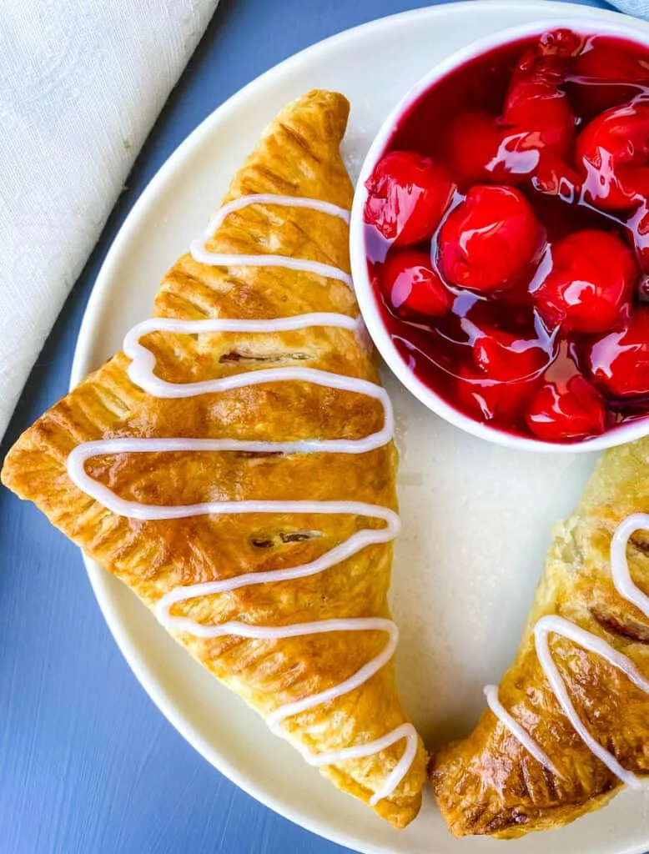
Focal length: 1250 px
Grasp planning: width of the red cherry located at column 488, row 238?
2.2 centimetres

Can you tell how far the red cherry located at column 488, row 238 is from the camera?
24.6 centimetres

